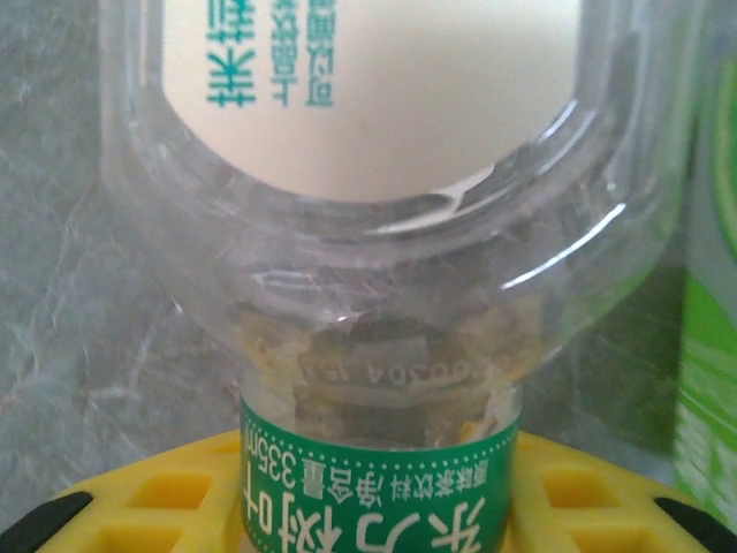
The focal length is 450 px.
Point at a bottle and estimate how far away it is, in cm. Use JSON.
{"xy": [290, 166], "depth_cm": 5.1}
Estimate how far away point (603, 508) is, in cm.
6.0
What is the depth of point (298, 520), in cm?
5.7
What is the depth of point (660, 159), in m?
0.09
